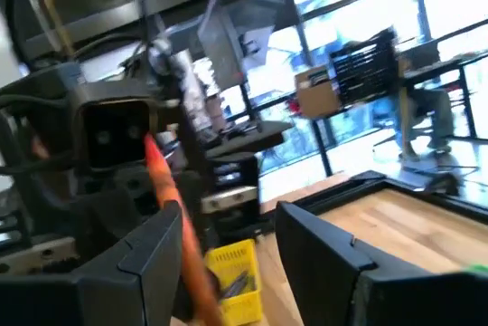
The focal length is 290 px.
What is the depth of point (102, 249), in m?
0.149
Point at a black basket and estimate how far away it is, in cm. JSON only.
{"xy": [365, 64], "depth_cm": 213.4}
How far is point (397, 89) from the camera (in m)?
2.225
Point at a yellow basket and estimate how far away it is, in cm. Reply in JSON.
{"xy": [230, 259], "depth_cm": 54.7}
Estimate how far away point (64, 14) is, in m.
2.715
